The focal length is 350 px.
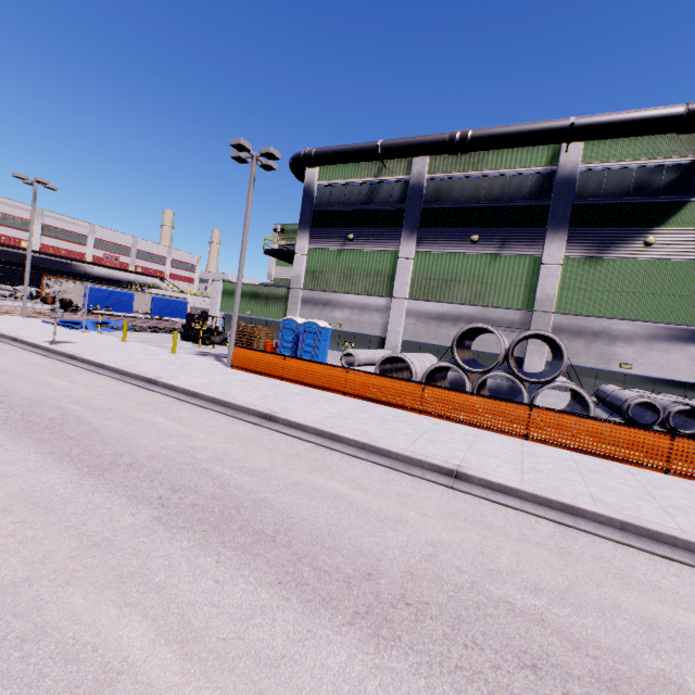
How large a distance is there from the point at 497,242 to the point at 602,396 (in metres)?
9.54

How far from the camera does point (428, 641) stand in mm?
3373

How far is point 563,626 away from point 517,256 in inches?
736

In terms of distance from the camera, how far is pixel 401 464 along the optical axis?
25.3ft

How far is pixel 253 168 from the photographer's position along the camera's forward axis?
621 inches

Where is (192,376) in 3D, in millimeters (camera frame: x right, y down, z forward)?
(-5827, 1084, 13086)

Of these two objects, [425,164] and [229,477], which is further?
[425,164]

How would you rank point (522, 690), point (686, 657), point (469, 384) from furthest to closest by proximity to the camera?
1. point (469, 384)
2. point (686, 657)
3. point (522, 690)

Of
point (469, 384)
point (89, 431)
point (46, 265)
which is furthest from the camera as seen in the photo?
point (46, 265)

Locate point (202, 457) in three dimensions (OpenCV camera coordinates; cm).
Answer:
(-282, 214, 675)

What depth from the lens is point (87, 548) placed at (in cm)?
394

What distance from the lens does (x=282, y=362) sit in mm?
14711

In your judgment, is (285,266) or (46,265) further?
(46,265)

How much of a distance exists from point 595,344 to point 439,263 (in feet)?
30.3

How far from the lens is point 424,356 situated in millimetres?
18594

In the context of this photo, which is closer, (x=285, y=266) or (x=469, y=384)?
(x=469, y=384)

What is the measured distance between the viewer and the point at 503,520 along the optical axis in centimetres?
597

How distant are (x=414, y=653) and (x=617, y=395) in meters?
14.5

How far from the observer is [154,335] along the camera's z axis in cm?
2803

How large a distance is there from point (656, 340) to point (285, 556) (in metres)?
19.9

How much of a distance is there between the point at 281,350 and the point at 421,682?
2161 cm

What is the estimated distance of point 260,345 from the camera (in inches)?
984

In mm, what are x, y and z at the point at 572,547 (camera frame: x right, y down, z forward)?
(3518, 3128, 5426)
